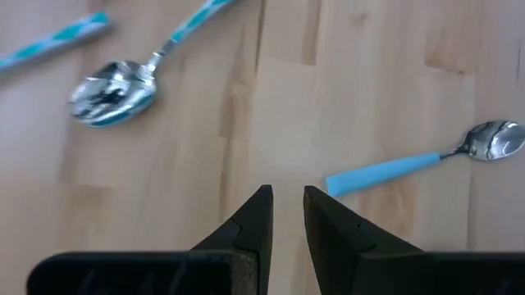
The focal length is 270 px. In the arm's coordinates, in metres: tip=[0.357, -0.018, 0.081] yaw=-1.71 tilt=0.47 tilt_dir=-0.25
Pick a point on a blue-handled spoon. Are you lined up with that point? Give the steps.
Blue-handled spoon: pixel (410, 162)
Spot straight below the gripper: (273, 190)
Error right in the picture ≈ 0.102 m
Error up in the picture ≈ 0.019 m
Picture right, in the arm's axes = (cos(yaw), sin(yaw)) = (cos(-1.71), sin(-1.71)) = (-0.139, -0.990)
Picture up, in the arm's axes = (-sin(yaw), cos(yaw)) = (0.990, -0.139)
Move = error right · picture right + error up · picture up = 0.102 · (-0.139, -0.990) + 0.019 · (0.990, -0.139) = (0.005, -0.104) m
Target = tip + move = (0.357, -0.018) + (0.005, -0.104) = (0.362, -0.122) m
Distance to move = √(0.005² + (-0.104)²) = 0.104 m
Lined up (within 0.02 m)? 0.104 ≥ 0.02, so no
